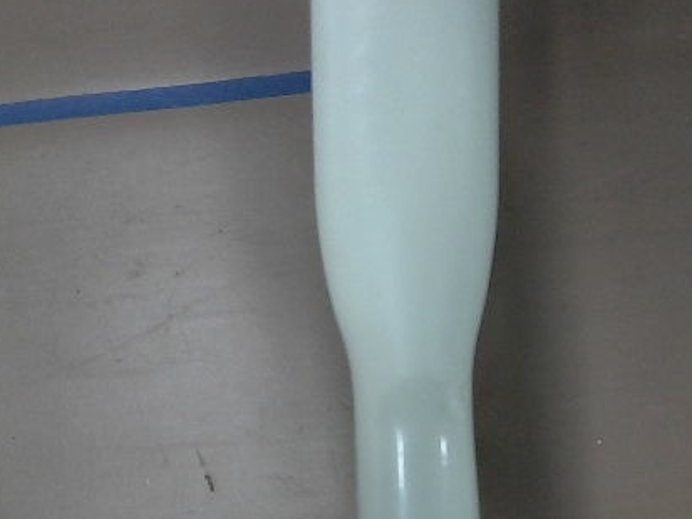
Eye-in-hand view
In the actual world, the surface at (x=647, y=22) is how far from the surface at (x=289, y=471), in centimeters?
Approximately 28.0 centimeters.
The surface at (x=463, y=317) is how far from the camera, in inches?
Approximately 6.1 inches.
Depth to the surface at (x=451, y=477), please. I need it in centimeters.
Approximately 14.3 centimeters.
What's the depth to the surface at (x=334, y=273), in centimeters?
Approximately 16.2 centimeters.
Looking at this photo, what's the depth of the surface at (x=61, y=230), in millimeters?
Approximately 378 millimeters.
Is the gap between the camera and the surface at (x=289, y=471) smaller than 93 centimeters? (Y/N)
Y.
